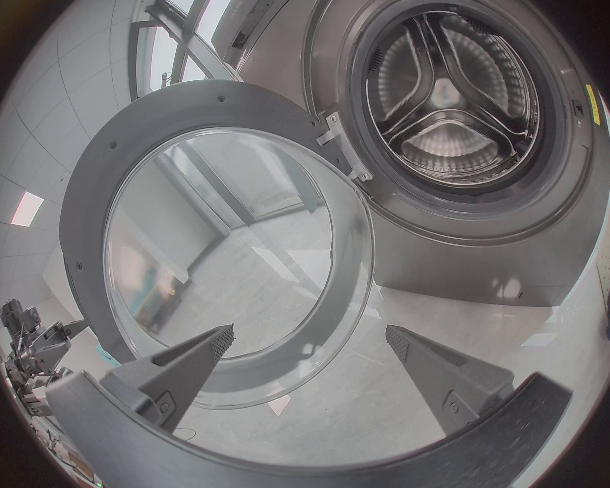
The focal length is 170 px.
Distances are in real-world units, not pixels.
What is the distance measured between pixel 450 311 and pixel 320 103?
564 millimetres

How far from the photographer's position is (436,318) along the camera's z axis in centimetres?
35.6

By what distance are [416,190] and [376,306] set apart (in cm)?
40.2

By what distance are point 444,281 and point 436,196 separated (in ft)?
0.789

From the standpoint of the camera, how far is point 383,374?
336mm

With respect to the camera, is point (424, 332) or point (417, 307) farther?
point (417, 307)

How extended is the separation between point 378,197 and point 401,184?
56 mm

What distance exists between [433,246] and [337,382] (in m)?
0.438

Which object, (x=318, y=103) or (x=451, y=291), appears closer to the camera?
(x=318, y=103)

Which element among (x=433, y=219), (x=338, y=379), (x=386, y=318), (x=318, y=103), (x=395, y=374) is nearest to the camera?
(x=318, y=103)

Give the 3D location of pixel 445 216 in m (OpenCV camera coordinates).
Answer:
(0.233, -0.046, 0.223)

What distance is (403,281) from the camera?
432 mm

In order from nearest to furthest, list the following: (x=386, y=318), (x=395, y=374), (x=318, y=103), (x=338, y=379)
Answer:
(x=318, y=103), (x=395, y=374), (x=338, y=379), (x=386, y=318)

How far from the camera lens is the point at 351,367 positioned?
15.80 inches

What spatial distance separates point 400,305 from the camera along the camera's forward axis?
1.481 ft

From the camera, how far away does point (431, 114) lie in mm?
299

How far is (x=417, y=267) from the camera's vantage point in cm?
35.5

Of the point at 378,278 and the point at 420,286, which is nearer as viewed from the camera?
the point at 420,286

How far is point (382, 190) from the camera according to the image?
273 millimetres

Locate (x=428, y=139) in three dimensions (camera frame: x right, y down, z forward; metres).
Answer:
(0.345, -0.291, 0.348)

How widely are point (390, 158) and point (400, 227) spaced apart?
0.132 metres

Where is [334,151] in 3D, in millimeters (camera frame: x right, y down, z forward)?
(46, -147, 240)

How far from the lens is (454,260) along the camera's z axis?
27.2 cm
